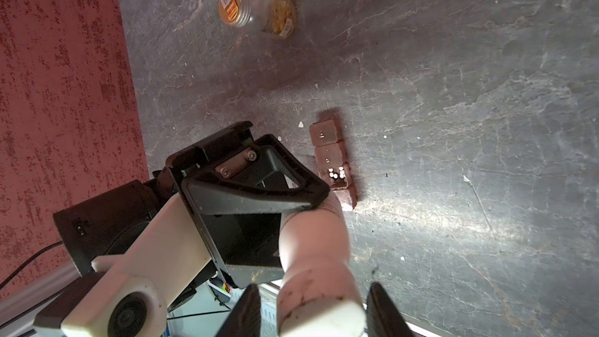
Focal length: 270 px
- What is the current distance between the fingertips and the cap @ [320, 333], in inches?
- 0.4 inches
